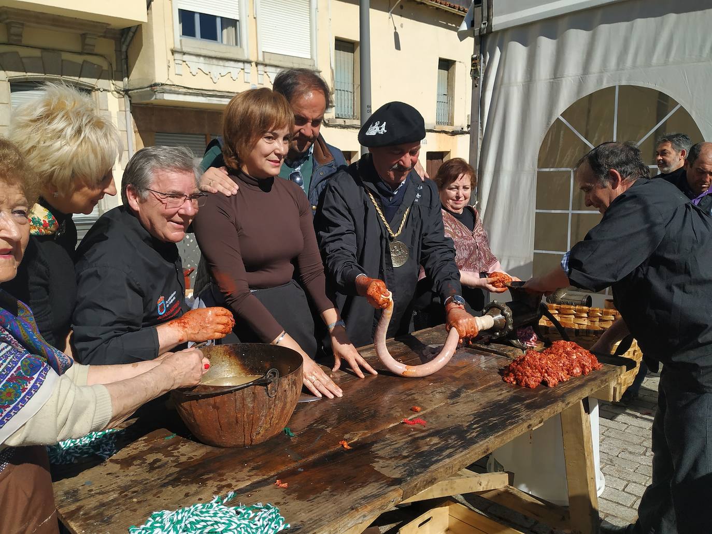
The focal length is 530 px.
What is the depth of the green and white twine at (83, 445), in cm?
163.6
